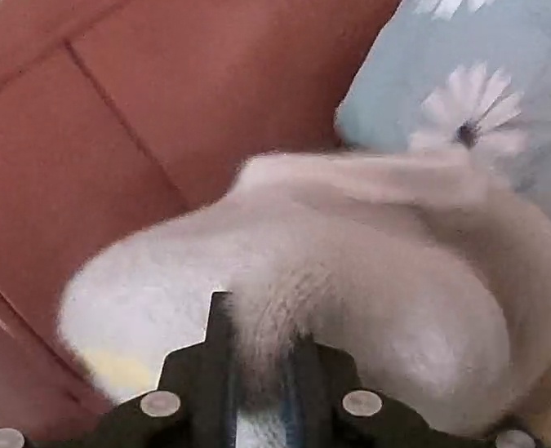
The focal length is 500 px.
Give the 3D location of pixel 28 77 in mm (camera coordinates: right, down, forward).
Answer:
(-297, -173, 536)

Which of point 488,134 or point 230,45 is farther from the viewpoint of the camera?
point 230,45

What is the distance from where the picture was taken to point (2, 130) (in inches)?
20.82

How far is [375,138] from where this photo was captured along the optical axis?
0.566 m

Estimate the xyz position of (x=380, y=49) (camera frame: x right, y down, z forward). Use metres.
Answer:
(0.131, -0.212, 0.584)

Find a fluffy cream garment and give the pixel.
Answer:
(350, 262)

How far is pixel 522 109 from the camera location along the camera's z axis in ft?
1.570

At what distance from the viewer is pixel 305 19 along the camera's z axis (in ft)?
2.138

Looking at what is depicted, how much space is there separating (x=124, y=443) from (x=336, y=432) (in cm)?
3.4

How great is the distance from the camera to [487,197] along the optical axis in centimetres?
15.8

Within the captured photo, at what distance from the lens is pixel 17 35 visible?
0.528m

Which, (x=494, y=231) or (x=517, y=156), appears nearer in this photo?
(x=494, y=231)

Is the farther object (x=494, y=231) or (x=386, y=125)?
(x=386, y=125)

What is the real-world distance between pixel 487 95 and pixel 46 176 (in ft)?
1.677

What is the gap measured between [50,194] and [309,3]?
1.415 ft

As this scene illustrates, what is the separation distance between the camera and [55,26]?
0.543 metres

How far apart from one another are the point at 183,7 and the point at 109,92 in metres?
0.147

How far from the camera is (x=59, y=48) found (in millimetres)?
547
